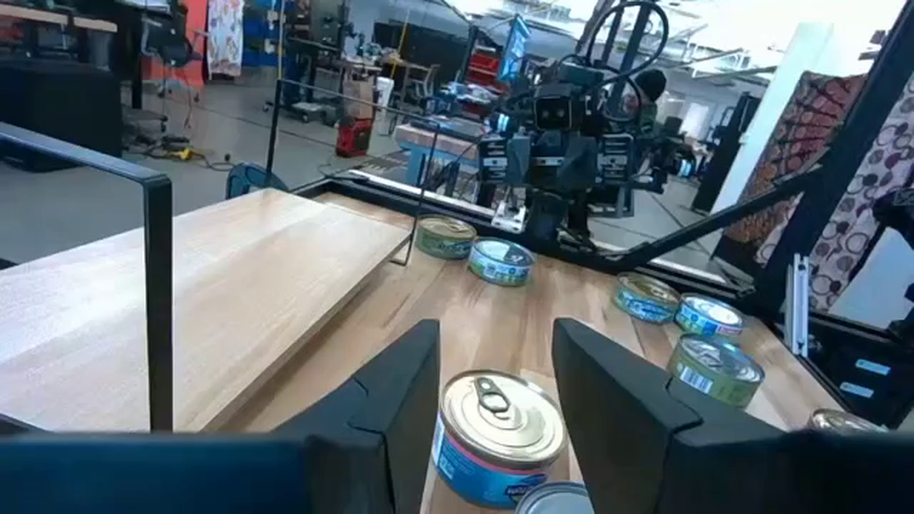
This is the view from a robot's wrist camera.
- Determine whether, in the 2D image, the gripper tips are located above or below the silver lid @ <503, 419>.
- Above
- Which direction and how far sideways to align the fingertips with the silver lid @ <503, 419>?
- Right: 1.6 centimeters
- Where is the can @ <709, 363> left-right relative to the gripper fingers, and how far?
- Right: 23.9 centimeters
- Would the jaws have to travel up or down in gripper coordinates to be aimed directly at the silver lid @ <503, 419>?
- Down
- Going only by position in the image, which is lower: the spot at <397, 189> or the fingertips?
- The fingertips
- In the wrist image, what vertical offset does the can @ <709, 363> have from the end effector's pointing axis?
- Down: 19.9 centimeters
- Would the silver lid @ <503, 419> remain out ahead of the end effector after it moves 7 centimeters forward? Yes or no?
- Yes
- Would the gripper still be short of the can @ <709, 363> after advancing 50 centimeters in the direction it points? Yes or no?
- No
